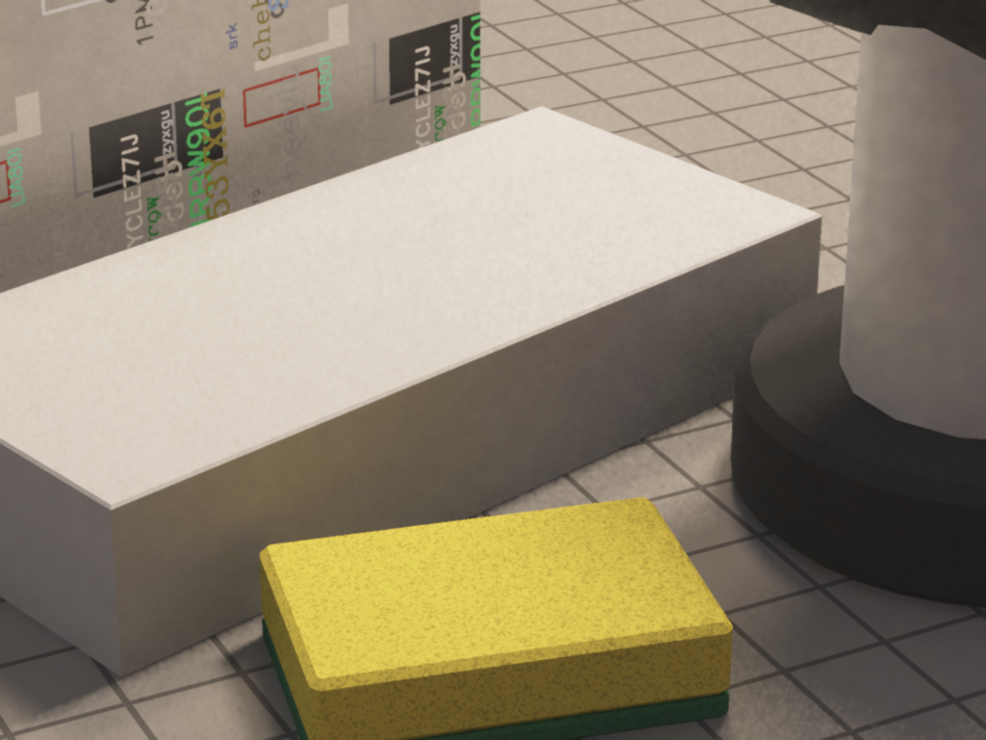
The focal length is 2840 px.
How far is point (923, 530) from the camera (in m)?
0.709
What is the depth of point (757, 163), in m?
0.980
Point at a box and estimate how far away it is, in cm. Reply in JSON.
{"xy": [364, 365], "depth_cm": 73.3}
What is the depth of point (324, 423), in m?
0.707
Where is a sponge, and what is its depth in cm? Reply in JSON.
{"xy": [496, 628], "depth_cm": 66.0}
